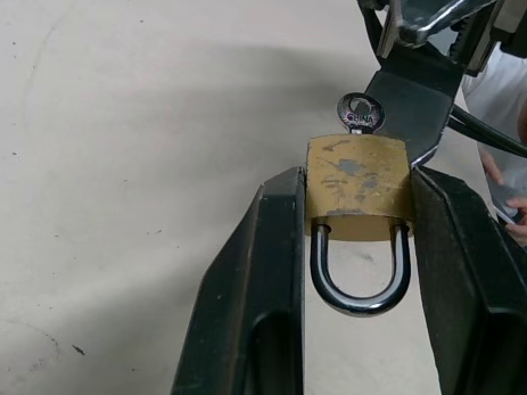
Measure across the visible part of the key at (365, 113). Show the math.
Real span ≈ 1.2 cm
Opposite edges: (337, 113), (384, 113)
Span in pixels = 384 - 337 = 47 px
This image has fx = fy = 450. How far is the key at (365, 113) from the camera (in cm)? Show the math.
Depth = focal length × real span / span in pixels = 450 × 1.2 / 47 = 11.5 cm
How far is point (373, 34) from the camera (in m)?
0.196
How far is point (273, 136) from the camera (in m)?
0.252
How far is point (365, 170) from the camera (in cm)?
9.8
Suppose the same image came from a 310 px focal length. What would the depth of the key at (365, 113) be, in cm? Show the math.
Depth = focal length × real span / span in pixels = 310 × 1.2 / 47 = 7.9 cm
